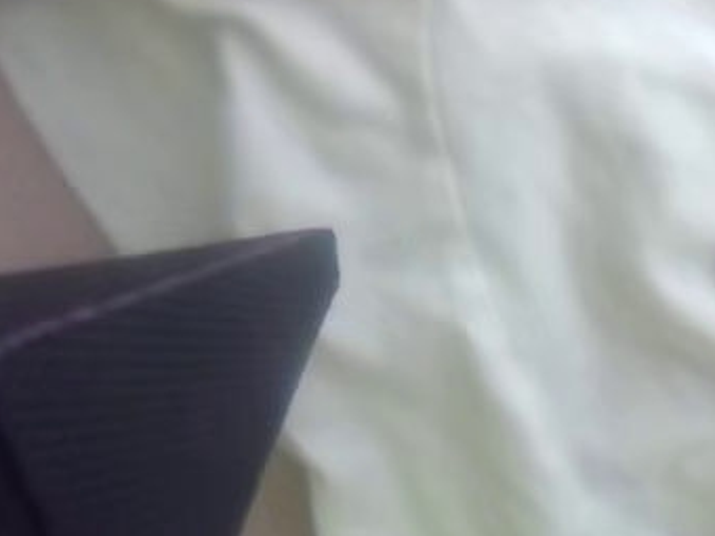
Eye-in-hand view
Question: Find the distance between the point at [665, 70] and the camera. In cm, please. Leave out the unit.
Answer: 12.6

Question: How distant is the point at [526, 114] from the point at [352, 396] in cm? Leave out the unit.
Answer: 8.2

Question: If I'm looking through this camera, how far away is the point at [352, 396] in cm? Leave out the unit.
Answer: 17.7

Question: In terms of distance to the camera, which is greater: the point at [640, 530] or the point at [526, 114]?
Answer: point at [640, 530]

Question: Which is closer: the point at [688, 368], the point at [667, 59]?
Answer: point at [667, 59]

